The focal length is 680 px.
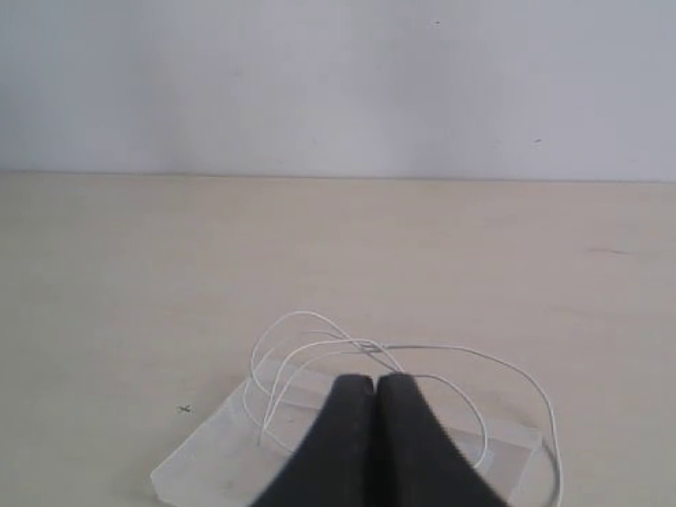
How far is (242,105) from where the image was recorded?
777mm

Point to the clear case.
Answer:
(214, 460)

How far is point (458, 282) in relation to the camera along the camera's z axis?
540 mm

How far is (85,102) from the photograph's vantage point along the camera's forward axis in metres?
0.867

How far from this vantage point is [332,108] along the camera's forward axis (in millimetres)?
733

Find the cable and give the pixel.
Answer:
[506, 364]

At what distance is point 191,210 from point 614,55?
456 millimetres

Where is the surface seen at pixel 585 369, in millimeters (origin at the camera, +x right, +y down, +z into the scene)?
(156, 73, 426)

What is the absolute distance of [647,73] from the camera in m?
0.587

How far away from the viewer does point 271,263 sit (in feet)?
2.040

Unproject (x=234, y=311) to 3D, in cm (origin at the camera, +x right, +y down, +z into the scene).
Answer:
(-8.4, 4.7, 55.8)

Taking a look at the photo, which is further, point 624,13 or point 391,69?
point 391,69

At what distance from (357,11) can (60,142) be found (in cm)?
47.4

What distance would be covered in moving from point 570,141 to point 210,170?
1.414 ft

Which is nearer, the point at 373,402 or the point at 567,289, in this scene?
the point at 373,402

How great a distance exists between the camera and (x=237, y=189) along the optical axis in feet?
2.594

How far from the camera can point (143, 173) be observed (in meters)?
0.892

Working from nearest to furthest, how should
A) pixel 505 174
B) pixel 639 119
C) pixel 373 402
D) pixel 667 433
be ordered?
pixel 373 402
pixel 667 433
pixel 639 119
pixel 505 174

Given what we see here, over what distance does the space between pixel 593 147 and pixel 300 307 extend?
1.068 feet
